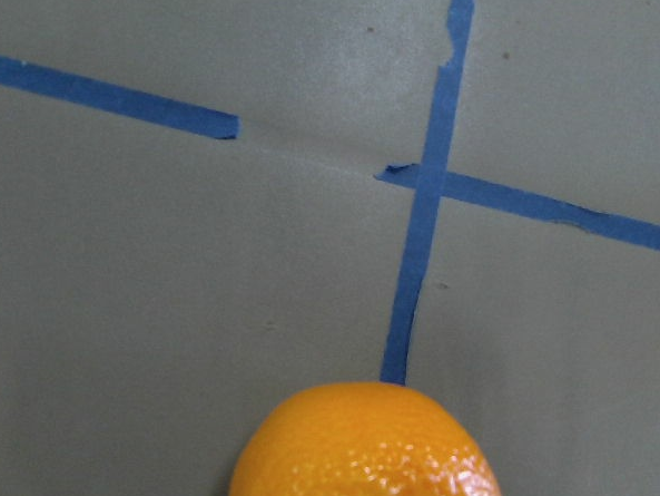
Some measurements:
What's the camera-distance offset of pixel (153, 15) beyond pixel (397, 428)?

5.3 cm

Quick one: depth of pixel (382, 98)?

19.5 cm

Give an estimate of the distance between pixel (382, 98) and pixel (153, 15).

8.9 cm

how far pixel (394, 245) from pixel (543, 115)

8.3 cm

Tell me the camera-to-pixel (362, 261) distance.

18.5 cm

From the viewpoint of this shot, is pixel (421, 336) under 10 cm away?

no

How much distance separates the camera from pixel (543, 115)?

20.6 cm

